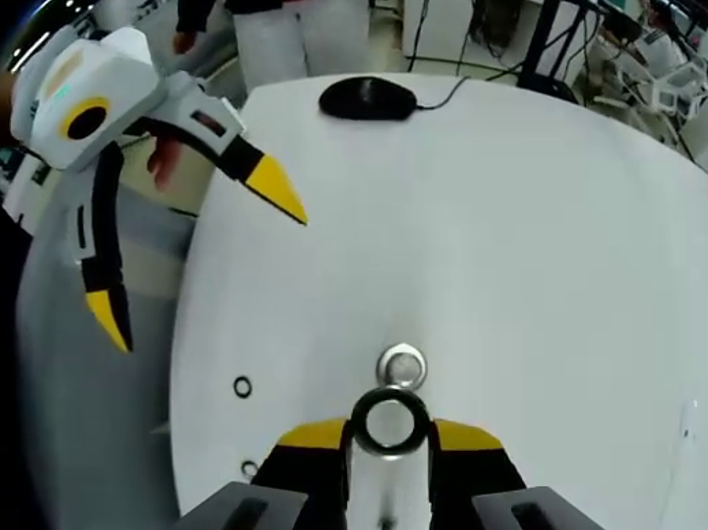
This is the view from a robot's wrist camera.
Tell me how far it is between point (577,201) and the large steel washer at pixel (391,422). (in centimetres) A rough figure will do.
29 centimetres
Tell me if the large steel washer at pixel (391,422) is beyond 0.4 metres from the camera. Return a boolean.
false
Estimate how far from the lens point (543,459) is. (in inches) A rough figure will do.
6 inches
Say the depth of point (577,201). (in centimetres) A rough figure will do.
24 centimetres
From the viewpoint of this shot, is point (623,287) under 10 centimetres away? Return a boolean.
false
